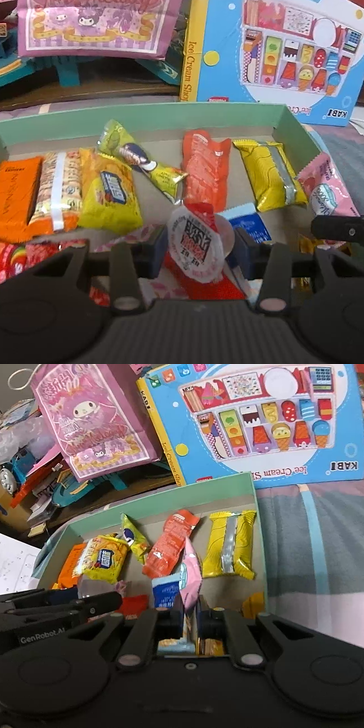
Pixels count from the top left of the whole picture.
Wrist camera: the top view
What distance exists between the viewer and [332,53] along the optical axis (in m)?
0.303

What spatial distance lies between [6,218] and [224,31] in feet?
1.076

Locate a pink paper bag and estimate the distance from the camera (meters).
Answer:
(96, 4), 0.227 meters

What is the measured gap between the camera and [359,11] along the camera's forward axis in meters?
0.253

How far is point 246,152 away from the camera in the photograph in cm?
30.2

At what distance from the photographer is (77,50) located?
271 millimetres

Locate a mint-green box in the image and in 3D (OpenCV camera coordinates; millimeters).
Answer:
(136, 113), at (-53, -78, 276)

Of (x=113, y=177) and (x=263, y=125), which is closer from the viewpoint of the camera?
(x=113, y=177)

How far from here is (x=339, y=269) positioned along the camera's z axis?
78mm

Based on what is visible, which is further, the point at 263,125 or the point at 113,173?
the point at 263,125

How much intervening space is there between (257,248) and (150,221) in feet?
0.477

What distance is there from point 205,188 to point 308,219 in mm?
125

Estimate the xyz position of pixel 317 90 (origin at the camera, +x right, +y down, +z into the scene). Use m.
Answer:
(0.222, -0.149, 0.347)

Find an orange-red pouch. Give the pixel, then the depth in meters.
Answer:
(204,167), 0.268 meters

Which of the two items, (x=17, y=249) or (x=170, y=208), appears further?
(x=170, y=208)

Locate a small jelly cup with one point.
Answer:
[196,240]

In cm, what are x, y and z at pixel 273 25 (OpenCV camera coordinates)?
(12.0, -21.0, 27.0)

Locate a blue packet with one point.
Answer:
(250,224)

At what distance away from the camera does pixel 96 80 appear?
0.367 metres

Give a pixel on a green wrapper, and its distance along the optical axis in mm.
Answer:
(143, 161), 247 mm

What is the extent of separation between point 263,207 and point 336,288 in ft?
0.633

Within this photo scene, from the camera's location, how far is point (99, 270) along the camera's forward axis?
96 mm

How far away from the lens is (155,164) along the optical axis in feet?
0.813
